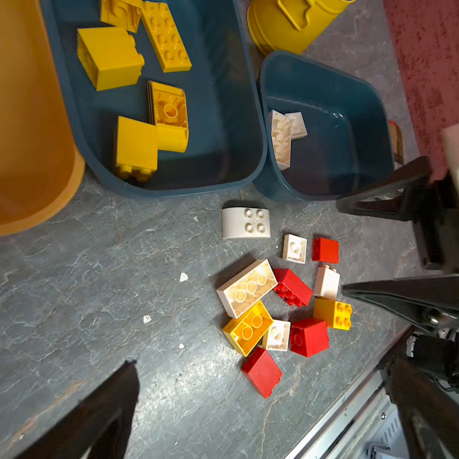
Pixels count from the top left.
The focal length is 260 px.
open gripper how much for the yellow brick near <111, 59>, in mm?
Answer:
48 millimeters.
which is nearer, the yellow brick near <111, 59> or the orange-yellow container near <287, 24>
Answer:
The yellow brick.
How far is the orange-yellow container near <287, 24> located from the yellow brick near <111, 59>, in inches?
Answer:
8.3 inches.
